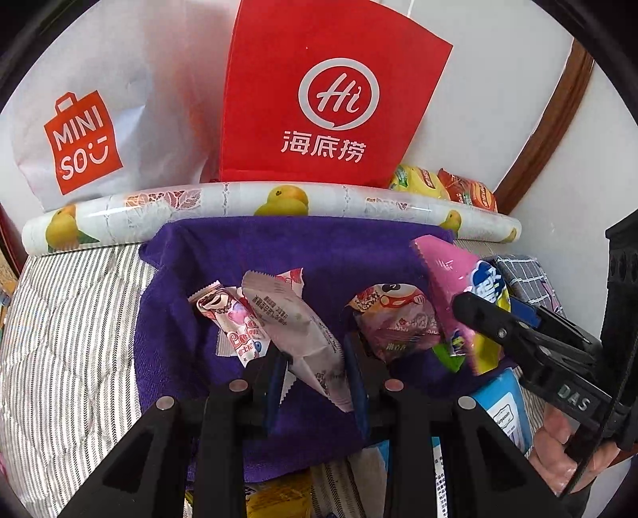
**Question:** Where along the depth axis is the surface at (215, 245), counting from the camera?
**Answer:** 216 mm.

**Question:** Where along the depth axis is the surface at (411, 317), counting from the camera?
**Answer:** 170 mm.

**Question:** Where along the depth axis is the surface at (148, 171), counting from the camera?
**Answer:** 183 mm.

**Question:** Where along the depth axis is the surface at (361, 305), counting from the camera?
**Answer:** 194 mm.

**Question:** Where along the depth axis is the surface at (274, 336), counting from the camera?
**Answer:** 99 mm.

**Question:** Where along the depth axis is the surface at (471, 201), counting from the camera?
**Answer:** 422 mm.

